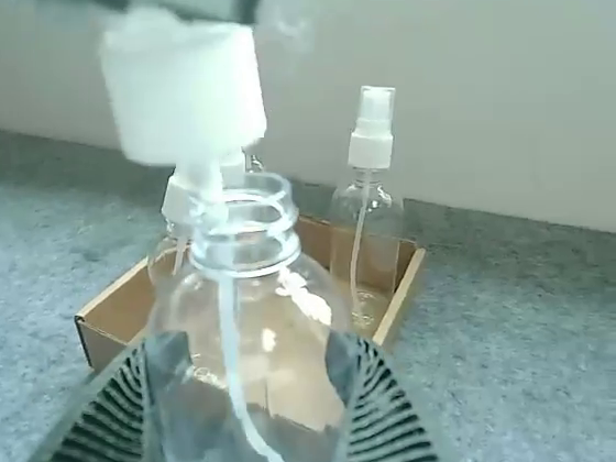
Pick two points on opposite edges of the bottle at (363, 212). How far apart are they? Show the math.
Actual size: about 4.1 cm
Edge pixels: (330, 212), (403, 212)
Size in the image = 403 - 330 = 73 px
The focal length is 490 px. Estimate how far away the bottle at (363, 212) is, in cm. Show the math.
Depth = focal length * actual size / size in the image = 490 * 4.1 / 73 = 27.5 cm
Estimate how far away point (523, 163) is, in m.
0.402
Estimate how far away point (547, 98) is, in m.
0.372
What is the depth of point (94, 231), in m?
0.416
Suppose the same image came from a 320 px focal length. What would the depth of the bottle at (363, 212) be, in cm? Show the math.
Depth = focal length * actual size / size in the image = 320 * 4.1 / 73 = 18.0 cm
